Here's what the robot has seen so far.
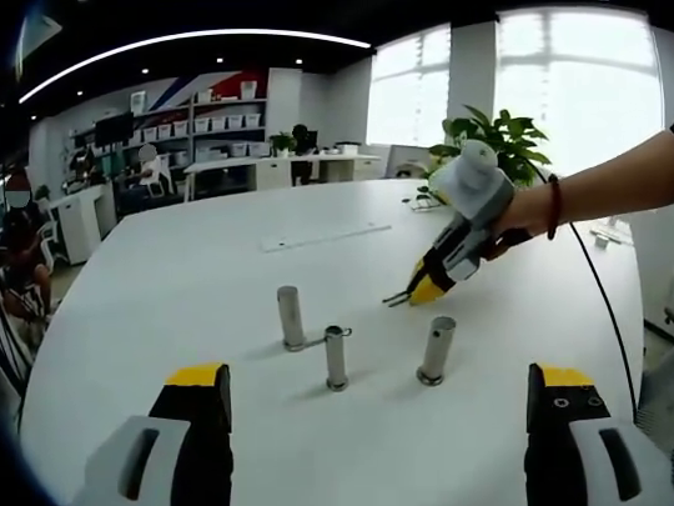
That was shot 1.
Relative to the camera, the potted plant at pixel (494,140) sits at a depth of 661 millimetres.
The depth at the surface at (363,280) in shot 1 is 381 millimetres.
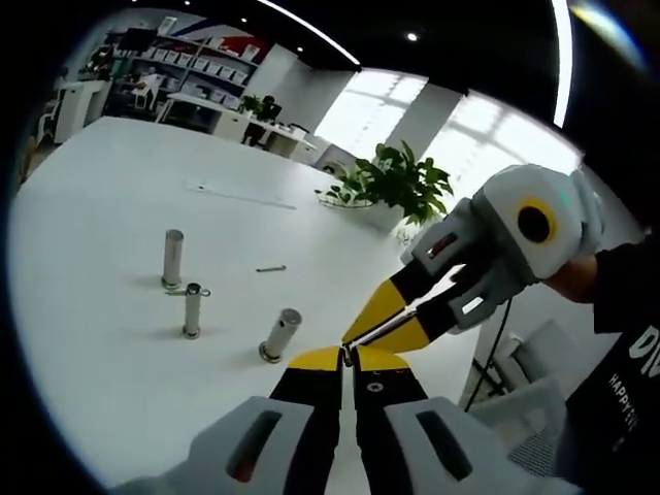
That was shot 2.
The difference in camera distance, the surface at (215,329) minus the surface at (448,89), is -2009 millimetres.
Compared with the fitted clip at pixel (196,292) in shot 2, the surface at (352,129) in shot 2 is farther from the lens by 3253 millimetres.
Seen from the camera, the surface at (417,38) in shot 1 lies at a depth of 2781 millimetres.
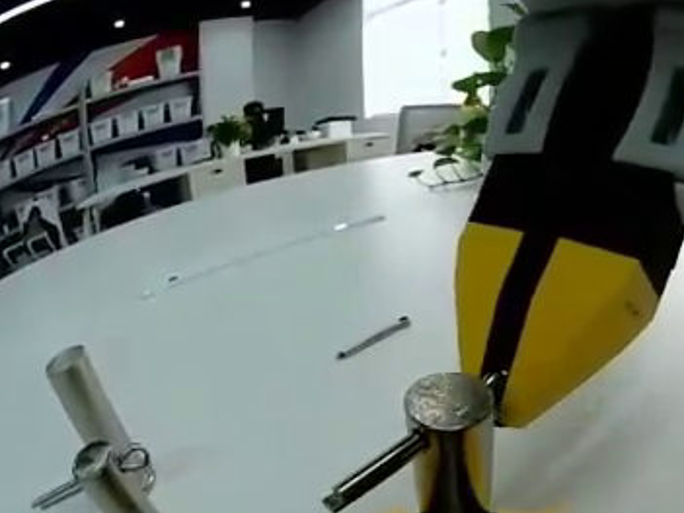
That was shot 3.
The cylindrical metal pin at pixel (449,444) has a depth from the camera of 75 millimetres.
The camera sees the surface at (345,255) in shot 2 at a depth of 498 millimetres.
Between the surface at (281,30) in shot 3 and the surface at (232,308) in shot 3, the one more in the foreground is the surface at (232,308) in shot 3.
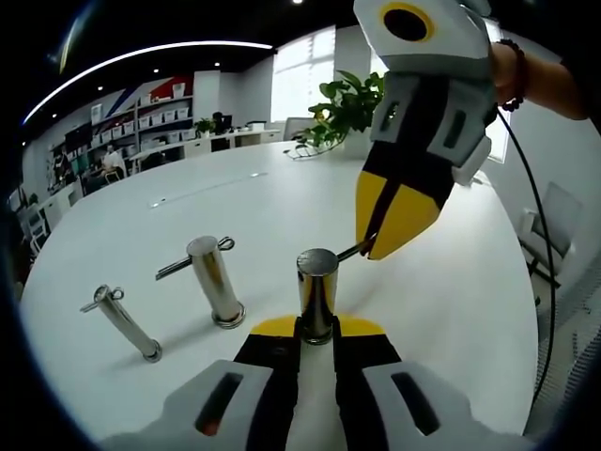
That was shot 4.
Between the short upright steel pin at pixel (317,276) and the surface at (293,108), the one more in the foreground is the short upright steel pin at pixel (317,276).
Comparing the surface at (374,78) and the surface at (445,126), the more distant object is the surface at (374,78).
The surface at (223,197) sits 331 millimetres from the camera.
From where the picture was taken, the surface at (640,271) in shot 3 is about 68 millimetres away.
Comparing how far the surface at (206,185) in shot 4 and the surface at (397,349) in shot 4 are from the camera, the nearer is the surface at (397,349) in shot 4.
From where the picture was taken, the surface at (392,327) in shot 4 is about 127 millimetres away.
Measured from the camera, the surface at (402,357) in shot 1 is 240 millimetres away.
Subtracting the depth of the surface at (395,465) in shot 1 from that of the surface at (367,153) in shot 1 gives 4157 millimetres.
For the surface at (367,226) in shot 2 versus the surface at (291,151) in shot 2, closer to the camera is the surface at (367,226) in shot 2.
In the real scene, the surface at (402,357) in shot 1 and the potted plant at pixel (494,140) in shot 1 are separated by 749 millimetres, point to point.
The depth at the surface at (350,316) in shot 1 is 304 millimetres.
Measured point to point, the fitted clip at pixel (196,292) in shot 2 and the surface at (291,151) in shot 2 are 3275 millimetres apart.
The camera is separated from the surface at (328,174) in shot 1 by 3721 millimetres.
